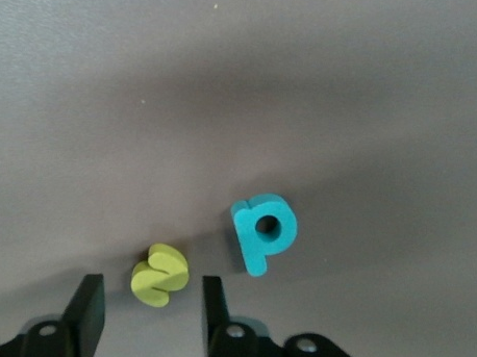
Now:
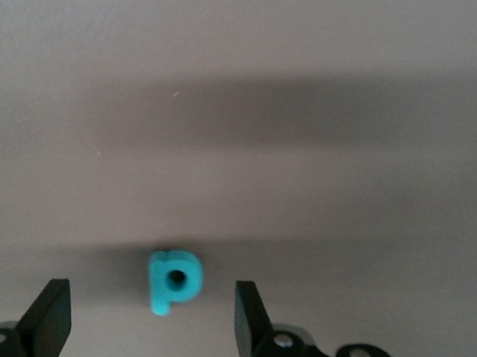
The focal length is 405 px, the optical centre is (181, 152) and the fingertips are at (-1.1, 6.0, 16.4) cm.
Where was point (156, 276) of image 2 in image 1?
[244, 228]
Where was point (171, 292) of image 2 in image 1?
[265, 244]
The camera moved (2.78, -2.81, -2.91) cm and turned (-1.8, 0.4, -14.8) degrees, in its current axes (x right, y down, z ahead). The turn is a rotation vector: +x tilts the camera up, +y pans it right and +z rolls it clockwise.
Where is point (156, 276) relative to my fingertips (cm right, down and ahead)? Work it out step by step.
Same point in image 1: (244, 228)
Lens distortion: small
Without the rotation = (244, 228) rotated by (1.8, -0.4, 14.8) degrees = (221, 228)
Disparity in x = 221 - 156 = 65 px
Pixels from centre = 221 - 181 = 40 px
Depth = (focal length * move right - pixels from centre * move ahead) / disparity = (405 * 2.78 - 40 * (-2.91)) / 65 = (1125.9 - (-116.4)) / 65 = 1242.3 / 65 = 19.1 cm
Right of the camera = (x - centre x) * depth / focal length = (156 - 181) * 19.1 / 405 = -1.2 cm
Down from the camera = (y - centre y) * depth / focal length = (276 - 152) * 19.1 / 405 = 5.8 cm
Offset = (right, down, depth) - fingertips = (-1.2, 5.8, 19.1) - (-1.1, 6.0, 16.4) = (-0.1, -0.2, 2.7) cm
Between the fingers? no
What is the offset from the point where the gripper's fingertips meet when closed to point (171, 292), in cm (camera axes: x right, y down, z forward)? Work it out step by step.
Same point in image 1: (265, 244)
Lens distortion: small
Without the rotation = (265, 244) rotated by (1.8, -0.4, 14.8) degrees = (237, 249)
Disparity in x = 237 - 171 = 66 px
Pixels from centre = 237 - 181 = 56 px
Depth = (focal length * move right - pixels from centre * move ahead) / disparity = (405 * 2.78 - 56 * (-2.91)) / 66 = (1125.9 - (-162.96)) / 66 = 1288.86 / 66 = 19.5 cm
Right of the camera = (x - centre x) * depth / focal length = (171 - 181) * 19.5 / 405 = -0.5 cm
Down from the camera = (y - centre y) * depth / focal length = (292 - 152) * 19.5 / 405 = 6.7 cm
Offset = (right, down, depth) - fingertips = (-0.5, 6.7, 19.5) - (-1.1, 6.0, 16.4) = (0.6, 0.7, 3.1) cm
Between the fingers? no
